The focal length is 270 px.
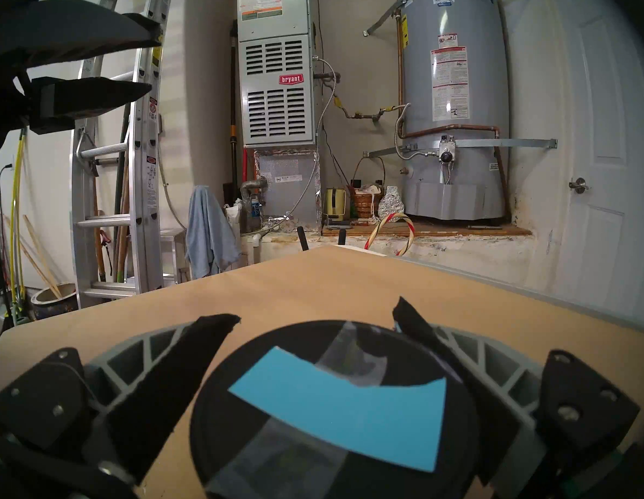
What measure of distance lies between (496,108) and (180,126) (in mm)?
1664

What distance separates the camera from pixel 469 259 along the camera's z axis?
1336 mm

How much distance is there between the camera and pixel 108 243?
1460mm

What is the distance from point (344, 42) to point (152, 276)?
1979 millimetres

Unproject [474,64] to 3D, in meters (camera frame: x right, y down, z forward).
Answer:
(0.798, -0.959, 1.206)

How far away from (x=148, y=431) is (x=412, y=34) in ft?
6.21

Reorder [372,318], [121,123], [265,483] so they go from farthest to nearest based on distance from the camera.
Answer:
1. [121,123]
2. [372,318]
3. [265,483]

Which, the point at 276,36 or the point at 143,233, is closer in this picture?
the point at 143,233

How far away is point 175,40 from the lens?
1.11 m

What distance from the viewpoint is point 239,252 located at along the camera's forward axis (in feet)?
3.87

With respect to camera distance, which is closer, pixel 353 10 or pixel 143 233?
pixel 143 233

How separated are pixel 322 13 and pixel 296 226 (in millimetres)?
1626

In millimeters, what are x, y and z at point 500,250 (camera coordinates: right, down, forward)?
(934, 2, 1315)

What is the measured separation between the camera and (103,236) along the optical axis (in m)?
1.44

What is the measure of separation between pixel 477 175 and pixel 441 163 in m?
0.20

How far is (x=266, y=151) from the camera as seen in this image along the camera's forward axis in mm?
1403

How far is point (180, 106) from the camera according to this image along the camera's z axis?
1.21 metres

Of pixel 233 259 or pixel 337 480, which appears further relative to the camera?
pixel 233 259

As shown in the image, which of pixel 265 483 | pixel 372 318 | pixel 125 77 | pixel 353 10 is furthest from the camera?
pixel 353 10

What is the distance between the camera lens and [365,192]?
1596 millimetres

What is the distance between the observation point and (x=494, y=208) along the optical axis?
4.657 ft

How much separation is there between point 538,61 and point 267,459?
6.003ft

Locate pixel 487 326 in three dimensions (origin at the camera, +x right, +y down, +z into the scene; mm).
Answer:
(147, 68, 223)
